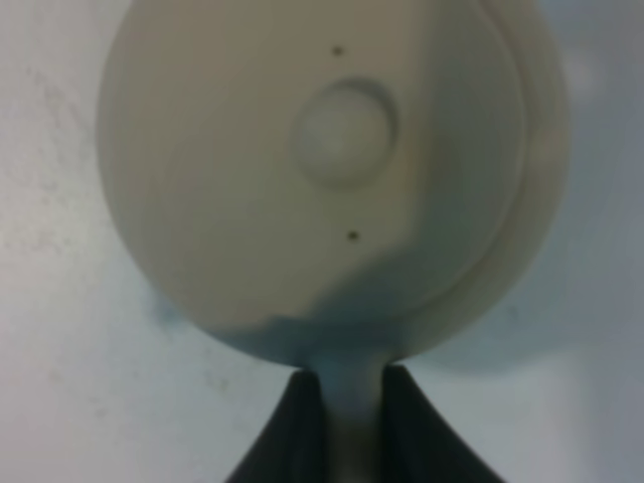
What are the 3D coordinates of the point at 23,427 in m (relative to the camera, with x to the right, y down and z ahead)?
(-0.082, 0.051, 0.170)

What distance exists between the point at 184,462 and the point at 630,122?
0.518 feet

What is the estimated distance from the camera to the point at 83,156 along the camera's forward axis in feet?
0.51

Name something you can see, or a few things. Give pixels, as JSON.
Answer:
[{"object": "pale ring handle", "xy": [353, 387]}]

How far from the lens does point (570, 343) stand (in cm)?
17.9

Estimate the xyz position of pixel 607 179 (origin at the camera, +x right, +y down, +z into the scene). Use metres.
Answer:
(0.081, -0.018, 0.172)

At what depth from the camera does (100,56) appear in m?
0.15

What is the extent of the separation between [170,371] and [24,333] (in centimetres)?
4.0

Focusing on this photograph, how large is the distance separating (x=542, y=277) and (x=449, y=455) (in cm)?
10.3

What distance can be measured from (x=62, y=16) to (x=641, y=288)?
0.17 m

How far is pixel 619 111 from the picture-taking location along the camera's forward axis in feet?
0.55

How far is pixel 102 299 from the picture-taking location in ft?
0.54

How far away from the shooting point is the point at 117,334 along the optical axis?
6.55 inches

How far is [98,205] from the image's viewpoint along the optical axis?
0.16m

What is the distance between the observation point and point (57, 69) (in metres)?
0.15
